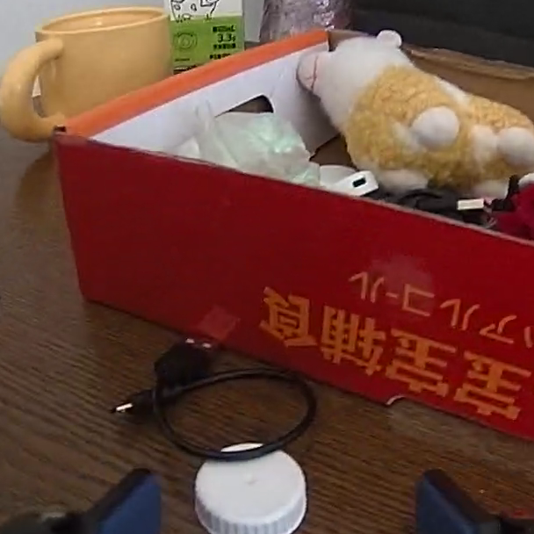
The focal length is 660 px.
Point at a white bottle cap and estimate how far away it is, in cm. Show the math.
Pixel: (252, 501)
Edges: (195, 510), (306, 494)
Size in the image = sqrt((306 - 195)^2 + (510 - 494)^2) = 112 px
Physical size: about 2.9 cm
Depth = focal length * physical size / size in the image = 660 * 2.9 / 112 = 17.1 cm
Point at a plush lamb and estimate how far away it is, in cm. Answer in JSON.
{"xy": [421, 126], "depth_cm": 27.8}
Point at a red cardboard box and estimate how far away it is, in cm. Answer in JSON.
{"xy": [464, 328], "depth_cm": 17.2}
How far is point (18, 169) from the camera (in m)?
0.372
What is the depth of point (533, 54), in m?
0.454
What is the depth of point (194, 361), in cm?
21.5
